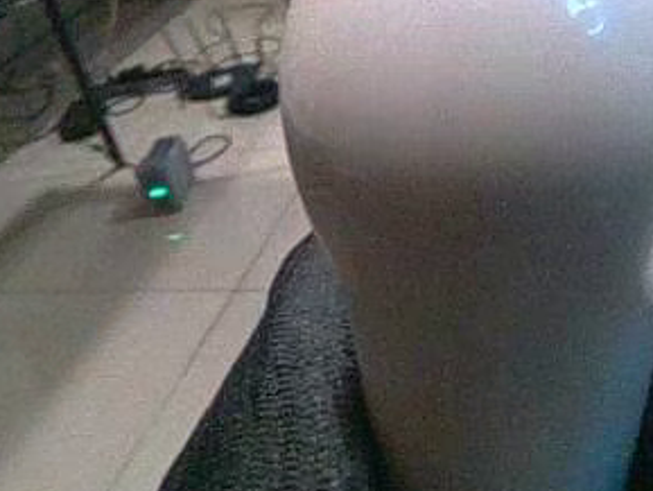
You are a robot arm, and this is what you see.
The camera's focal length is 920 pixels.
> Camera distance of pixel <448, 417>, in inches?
2.3 in
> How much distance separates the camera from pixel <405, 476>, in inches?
2.5 in
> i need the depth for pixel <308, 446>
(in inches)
2.5 in
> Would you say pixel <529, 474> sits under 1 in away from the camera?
nope
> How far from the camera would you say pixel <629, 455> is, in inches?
2.4 in
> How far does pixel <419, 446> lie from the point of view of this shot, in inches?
2.4 in
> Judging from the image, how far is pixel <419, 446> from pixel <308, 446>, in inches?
0.3 in
